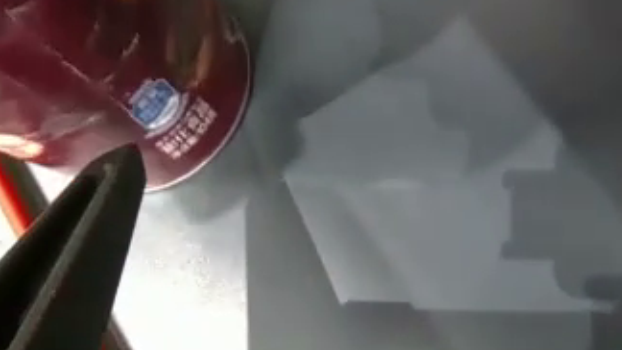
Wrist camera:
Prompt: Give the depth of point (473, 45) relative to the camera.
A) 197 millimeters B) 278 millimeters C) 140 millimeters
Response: A

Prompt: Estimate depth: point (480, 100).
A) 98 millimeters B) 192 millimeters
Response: B

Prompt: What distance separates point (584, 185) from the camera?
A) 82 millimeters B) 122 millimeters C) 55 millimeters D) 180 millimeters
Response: D

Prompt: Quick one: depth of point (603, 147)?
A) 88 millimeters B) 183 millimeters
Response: B

